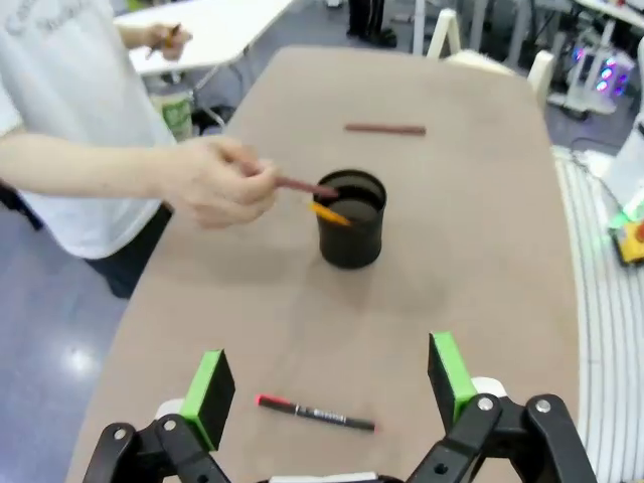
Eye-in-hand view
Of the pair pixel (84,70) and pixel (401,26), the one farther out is pixel (401,26).
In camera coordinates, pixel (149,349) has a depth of 42.3 cm.
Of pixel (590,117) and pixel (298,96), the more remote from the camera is pixel (590,117).
